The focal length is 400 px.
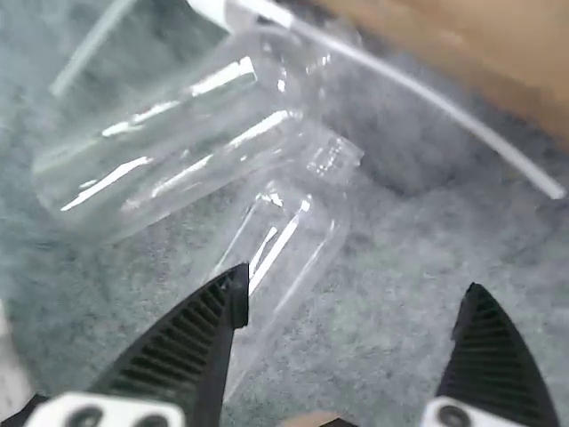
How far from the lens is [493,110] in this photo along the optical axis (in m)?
0.155

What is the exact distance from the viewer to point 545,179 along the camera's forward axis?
0.161 m

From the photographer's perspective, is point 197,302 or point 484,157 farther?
point 484,157

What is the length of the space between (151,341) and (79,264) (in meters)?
0.111

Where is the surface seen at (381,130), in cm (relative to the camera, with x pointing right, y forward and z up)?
(3.6, 16.1, 3.4)

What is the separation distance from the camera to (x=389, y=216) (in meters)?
0.170

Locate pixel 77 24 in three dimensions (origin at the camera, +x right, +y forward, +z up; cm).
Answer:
(-8.5, 15.9, 7.5)

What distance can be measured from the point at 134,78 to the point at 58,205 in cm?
6.7

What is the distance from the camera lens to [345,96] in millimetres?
159

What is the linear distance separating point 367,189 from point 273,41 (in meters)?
0.069

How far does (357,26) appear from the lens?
15.1 cm

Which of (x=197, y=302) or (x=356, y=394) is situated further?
(x=356, y=394)

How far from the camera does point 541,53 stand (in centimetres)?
14.9

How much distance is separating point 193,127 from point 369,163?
0.074m

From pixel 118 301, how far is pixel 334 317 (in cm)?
10.2

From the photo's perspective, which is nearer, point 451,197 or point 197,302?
point 197,302

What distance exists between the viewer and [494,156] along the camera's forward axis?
0.160 metres

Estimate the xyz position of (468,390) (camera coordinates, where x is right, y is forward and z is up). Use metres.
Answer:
(0.036, 0.083, -0.036)

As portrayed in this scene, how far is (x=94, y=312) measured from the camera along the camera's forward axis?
0.192 metres

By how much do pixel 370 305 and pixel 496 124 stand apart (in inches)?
3.62

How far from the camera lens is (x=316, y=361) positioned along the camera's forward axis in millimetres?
192
